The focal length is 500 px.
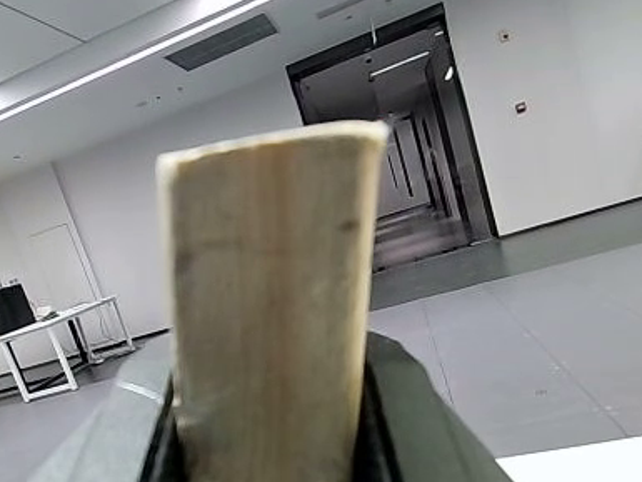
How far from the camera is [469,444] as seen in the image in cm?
6.2

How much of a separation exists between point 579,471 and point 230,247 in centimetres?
47.5

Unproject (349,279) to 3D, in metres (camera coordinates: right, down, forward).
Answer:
(0.003, 0.005, 0.062)

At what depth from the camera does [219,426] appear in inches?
2.47

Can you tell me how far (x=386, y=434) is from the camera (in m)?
0.06

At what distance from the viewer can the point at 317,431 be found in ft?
0.21

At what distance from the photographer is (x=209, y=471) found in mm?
64

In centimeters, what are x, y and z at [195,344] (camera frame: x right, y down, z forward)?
(-1.6, 1.3, 6.1)

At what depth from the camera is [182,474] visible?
6.4cm

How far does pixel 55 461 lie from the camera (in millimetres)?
56

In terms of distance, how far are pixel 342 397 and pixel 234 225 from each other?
0.03 metres

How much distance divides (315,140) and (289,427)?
0.118 feet

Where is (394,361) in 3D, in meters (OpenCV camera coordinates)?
(0.011, 0.018, 0.076)

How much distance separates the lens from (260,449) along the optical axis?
64 mm

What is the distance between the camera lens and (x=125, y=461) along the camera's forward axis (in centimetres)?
5.6
